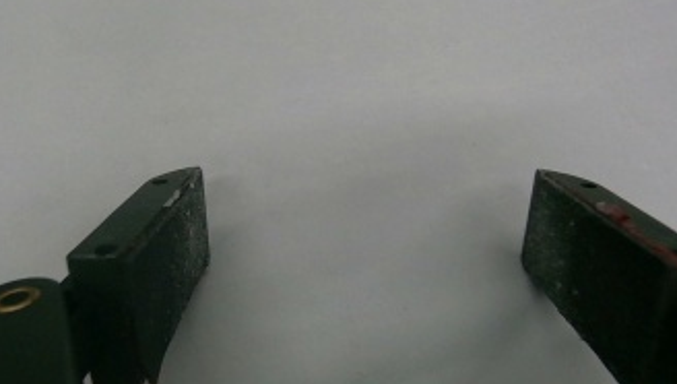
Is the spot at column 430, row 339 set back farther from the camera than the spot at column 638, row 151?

no

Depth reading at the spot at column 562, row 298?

about 9.5 centimeters

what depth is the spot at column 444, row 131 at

about 15.2 centimeters

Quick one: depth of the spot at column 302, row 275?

about 13.5 centimeters

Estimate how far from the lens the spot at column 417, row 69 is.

about 15.8 centimeters

